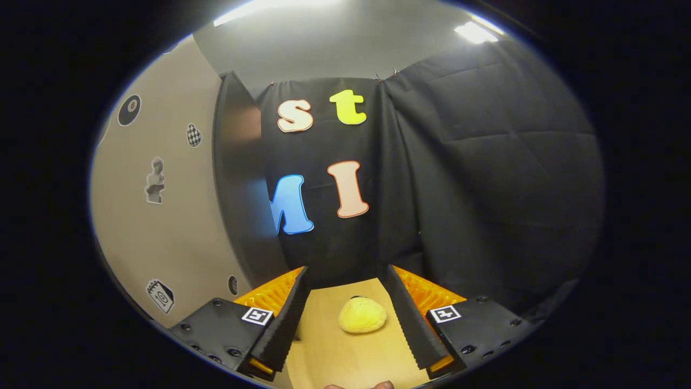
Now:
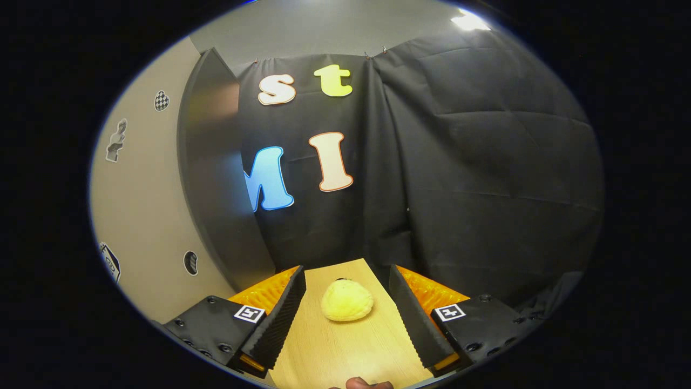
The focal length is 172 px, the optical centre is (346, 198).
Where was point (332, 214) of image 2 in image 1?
[349, 238]
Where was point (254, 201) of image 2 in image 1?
[277, 225]
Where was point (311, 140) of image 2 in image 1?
[329, 169]
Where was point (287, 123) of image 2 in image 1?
[306, 151]
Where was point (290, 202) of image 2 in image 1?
[310, 227]
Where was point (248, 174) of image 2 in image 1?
[271, 200]
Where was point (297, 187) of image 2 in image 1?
[317, 214]
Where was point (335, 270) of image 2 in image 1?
[352, 289]
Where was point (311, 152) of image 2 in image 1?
[329, 181]
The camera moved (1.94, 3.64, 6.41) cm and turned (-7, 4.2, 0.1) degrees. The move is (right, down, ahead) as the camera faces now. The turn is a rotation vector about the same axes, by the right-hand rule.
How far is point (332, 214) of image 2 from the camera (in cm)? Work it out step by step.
Match in image 1: (349, 238)
Lens distortion: small
With the camera's turn undone = (349, 238) rotated by (7, -4.2, -0.1) degrees = (336, 216)
Parallax in x = 336 - 332 = 4 px, too small to triangulate
Estimated depth ≈ 83.5 cm
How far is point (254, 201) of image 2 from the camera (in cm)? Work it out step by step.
Match in image 1: (277, 225)
Lens distortion: too large to triangulate
Estimated depth ≈ 69.6 cm
